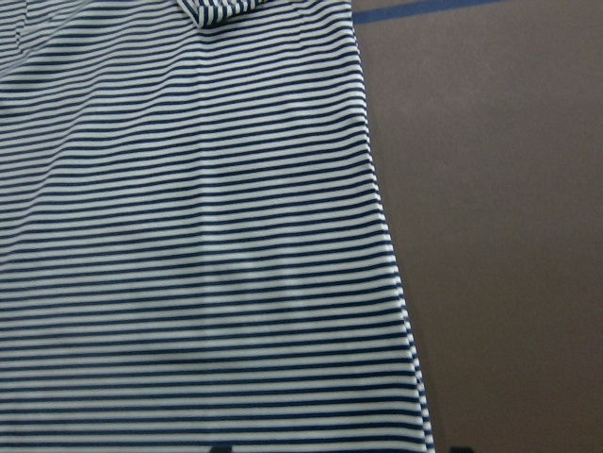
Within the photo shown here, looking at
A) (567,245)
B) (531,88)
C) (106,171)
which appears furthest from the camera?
(106,171)

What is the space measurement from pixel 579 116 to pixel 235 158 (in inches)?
8.29

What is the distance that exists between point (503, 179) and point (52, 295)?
28.9 centimetres

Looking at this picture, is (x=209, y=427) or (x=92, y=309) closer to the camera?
(x=209, y=427)

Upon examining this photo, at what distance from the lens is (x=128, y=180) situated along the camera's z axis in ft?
0.967

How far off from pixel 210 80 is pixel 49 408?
23.5 cm

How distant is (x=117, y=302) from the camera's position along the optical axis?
0.274m

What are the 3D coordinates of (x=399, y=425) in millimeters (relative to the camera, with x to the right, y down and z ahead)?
(50, 103, 225)

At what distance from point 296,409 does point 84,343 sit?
5.45 inches

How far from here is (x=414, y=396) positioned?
0.744ft

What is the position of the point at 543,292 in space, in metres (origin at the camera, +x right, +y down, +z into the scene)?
(0.130, 0.036, 0.235)

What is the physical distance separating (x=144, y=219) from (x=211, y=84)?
10.5 cm

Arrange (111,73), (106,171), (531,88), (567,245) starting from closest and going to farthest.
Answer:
(567,245) < (531,88) < (106,171) < (111,73)

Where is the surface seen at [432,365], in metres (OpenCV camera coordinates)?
(0.070, 0.076, 0.236)

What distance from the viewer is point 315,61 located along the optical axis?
292 millimetres

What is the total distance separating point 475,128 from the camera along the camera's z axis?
26.4 cm

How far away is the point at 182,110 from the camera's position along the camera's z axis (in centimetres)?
30.4

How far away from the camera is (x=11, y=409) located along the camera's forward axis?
0.875 feet

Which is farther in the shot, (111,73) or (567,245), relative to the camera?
(111,73)

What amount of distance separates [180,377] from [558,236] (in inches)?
9.03

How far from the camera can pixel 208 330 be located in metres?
0.259

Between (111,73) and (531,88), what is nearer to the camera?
(531,88)

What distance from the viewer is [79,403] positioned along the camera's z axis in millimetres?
261
